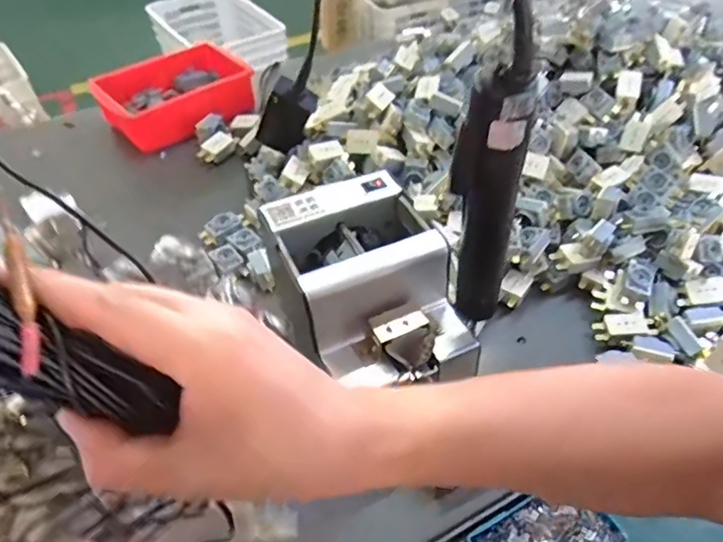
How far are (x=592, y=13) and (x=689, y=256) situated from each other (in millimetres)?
326

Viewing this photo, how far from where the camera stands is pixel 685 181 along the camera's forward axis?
634 mm

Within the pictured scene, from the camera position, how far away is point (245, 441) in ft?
0.697

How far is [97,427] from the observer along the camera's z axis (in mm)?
213

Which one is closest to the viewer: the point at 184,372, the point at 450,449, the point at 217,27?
the point at 184,372

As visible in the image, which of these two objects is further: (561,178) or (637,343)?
(561,178)

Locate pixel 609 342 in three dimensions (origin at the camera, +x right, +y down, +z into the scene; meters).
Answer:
(0.243, 0.070, 0.531)

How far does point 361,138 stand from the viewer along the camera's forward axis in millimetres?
668

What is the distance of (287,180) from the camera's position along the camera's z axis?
2.186 ft

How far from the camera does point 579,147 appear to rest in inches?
25.75

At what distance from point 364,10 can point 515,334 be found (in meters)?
1.920

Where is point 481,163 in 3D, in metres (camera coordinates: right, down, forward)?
(0.076, -0.068, 0.350)

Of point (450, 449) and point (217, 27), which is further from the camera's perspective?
point (217, 27)

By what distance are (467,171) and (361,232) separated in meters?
0.197

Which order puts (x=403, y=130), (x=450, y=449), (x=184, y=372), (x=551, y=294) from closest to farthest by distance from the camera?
(x=184, y=372)
(x=450, y=449)
(x=551, y=294)
(x=403, y=130)

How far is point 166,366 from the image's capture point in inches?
7.95

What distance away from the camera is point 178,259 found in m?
0.384

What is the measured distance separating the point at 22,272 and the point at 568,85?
0.660 metres

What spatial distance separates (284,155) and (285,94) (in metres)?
0.088

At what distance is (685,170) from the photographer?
653 millimetres

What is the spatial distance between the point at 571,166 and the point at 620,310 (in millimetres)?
183

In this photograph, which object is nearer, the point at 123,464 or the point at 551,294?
the point at 123,464

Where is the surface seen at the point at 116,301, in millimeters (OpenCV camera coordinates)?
(-85, 11, 204)
